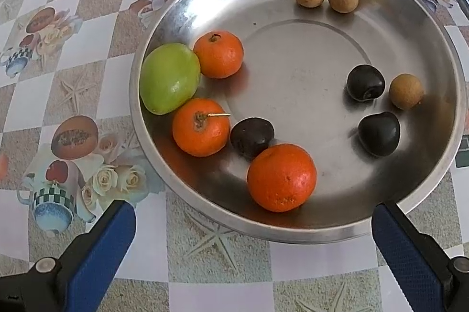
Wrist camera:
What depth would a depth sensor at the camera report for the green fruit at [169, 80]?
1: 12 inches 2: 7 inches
2
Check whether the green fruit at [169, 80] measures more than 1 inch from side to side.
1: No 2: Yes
2
